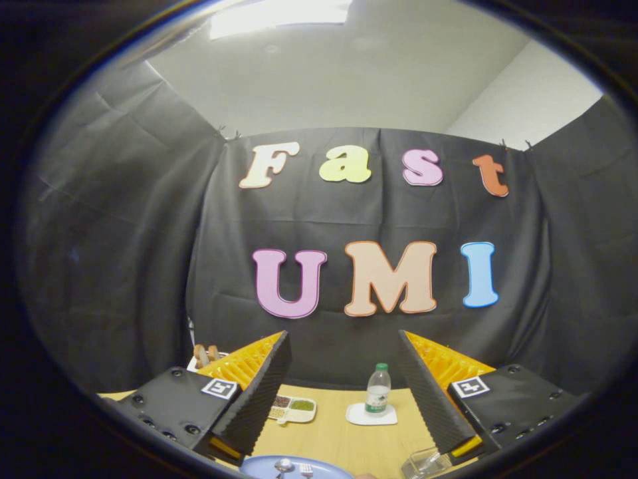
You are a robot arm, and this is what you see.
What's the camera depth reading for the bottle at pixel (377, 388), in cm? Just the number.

40.7

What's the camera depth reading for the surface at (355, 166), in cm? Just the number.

92.5

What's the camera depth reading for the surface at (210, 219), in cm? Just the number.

93.0

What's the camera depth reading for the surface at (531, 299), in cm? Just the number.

57.4

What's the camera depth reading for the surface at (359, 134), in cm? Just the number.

99.9

